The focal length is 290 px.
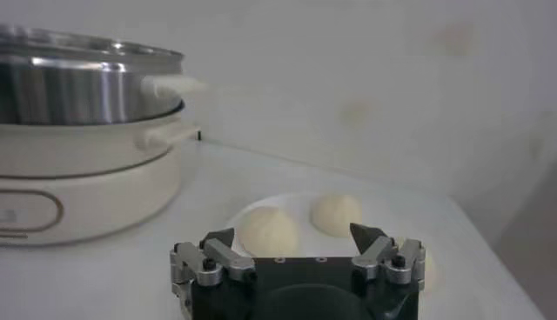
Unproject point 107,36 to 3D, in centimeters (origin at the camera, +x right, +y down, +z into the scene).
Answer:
(-41.7, -30.4, 68.4)

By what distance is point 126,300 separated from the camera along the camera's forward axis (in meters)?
0.287

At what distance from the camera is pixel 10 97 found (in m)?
0.256

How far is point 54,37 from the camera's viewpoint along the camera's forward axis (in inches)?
18.63

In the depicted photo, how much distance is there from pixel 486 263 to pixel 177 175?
0.491 metres

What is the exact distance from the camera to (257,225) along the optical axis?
0.398m

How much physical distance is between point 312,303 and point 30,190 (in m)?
0.319

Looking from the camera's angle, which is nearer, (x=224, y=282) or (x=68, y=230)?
(x=224, y=282)

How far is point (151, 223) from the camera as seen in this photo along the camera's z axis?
402mm

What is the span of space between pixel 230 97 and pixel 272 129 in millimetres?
124

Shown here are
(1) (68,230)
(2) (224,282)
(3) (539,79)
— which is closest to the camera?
(2) (224,282)

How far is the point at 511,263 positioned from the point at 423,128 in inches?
15.61

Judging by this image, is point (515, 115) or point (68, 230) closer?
point (68, 230)

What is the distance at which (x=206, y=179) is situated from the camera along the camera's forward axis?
0.545 m

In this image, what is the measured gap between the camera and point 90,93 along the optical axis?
286mm

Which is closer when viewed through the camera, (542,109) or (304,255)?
(304,255)

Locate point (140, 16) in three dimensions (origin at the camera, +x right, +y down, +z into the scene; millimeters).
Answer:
(-323, -335, 656)

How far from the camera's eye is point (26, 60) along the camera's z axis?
25.0 centimetres

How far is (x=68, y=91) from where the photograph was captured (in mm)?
274

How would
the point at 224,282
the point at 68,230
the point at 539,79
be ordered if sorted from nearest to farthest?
the point at 224,282 < the point at 68,230 < the point at 539,79

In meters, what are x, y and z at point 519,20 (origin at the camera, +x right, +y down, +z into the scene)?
(0.426, -0.256, 0.514)

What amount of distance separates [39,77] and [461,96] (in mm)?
665

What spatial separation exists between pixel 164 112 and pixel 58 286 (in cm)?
21.9
